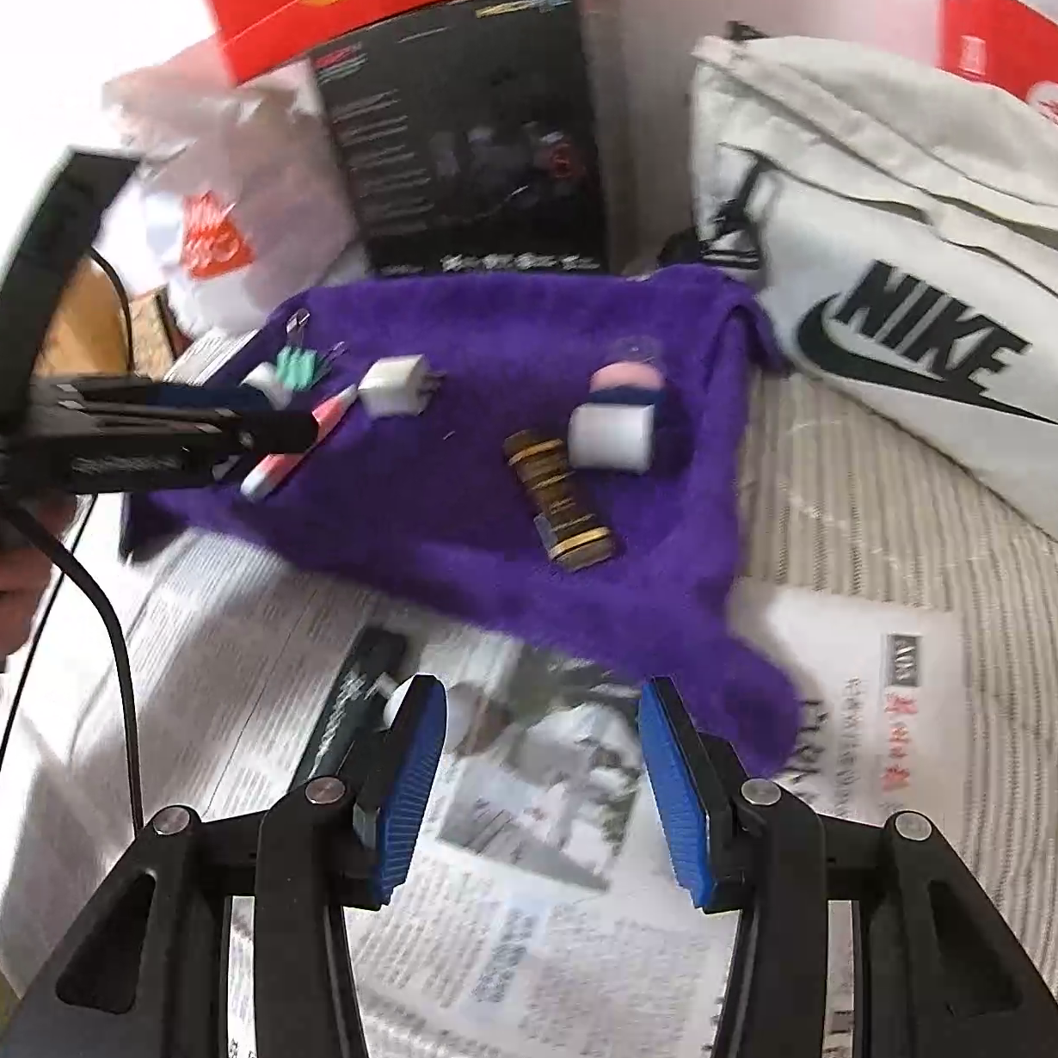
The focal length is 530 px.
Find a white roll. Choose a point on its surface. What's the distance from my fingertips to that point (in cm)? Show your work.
Where the fingertips would meet: pixel (547, 700), depth ≈ 12.9 cm
White roll: pixel (610, 437), depth ≈ 21.5 cm
Ahead = object depth - fingertip depth = 21.5 - 12.9 = 8.6 cm
Right of the fingertips ≈ 2.7 cm
Down from the fingertips ≈ -8.5 cm
Total distance = √(ahead² + right² + down²) = √(8.6² + 2.7² + (-8.5)²) = 12.4 cm
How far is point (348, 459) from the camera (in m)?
0.268
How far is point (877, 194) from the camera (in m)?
0.166
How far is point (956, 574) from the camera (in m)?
0.181
